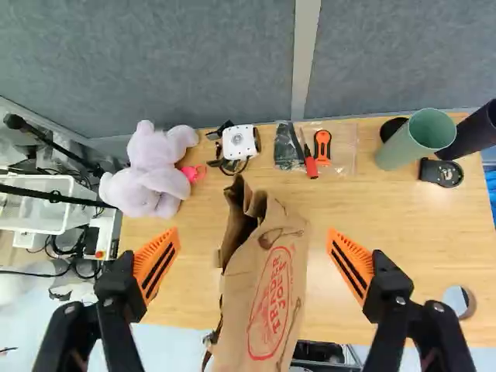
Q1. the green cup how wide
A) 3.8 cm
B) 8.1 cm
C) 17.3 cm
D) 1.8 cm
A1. B

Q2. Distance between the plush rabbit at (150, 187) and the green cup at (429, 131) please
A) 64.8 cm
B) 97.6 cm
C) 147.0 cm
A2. A

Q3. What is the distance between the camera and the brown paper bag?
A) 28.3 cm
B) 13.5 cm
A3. A

